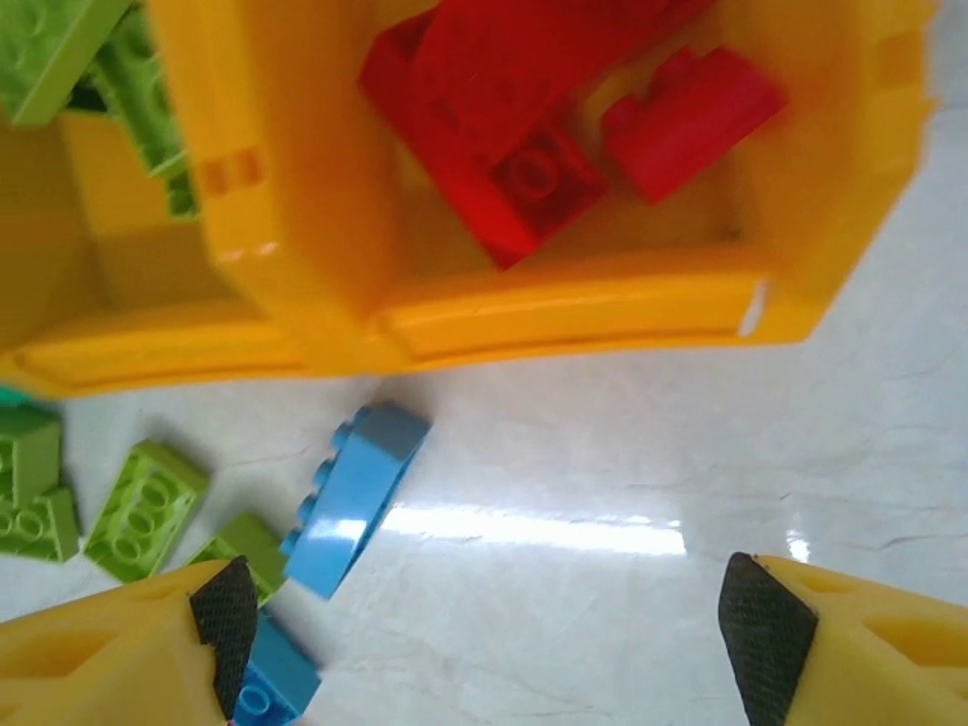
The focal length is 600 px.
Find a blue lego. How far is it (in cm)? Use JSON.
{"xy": [378, 445], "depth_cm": 18.4}
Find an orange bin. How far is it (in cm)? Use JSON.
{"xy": [327, 263], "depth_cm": 13.4}
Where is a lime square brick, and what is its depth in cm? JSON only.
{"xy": [156, 495], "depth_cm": 23.8}
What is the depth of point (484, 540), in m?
0.220
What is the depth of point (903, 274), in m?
0.167
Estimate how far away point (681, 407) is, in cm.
19.1
